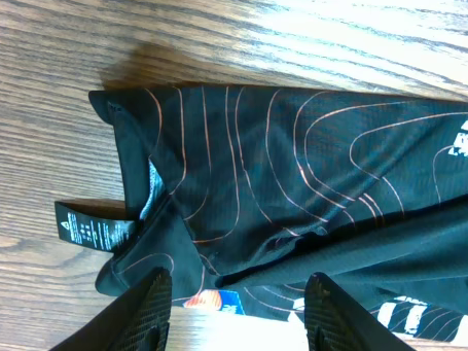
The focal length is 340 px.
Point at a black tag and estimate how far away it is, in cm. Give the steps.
Position in the image: (97, 233)
Edges: (56, 220), (128, 239)
Apparent size = √((128 - 56)² + (239 - 220)²) = 74 px
Actual size ≈ 4.4 cm
Distance = focal length · actual size / apparent size = 340 · 4.4 / 74 = 20.2 cm
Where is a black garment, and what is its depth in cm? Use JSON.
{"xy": [387, 191], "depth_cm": 17.9}
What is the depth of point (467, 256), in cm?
19.5
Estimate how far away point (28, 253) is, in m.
0.213
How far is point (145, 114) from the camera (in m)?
0.153
